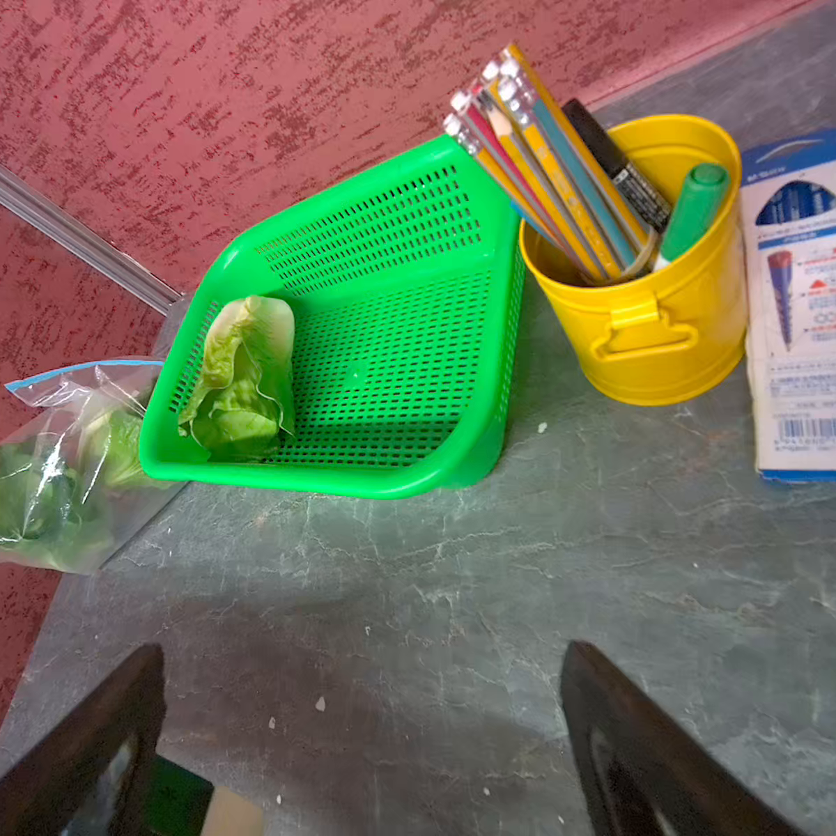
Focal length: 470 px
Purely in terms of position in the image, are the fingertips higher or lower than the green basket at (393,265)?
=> lower
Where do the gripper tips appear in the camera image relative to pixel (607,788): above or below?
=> above
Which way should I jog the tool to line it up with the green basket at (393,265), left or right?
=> right
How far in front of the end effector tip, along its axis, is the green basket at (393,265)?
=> 16.0 inches
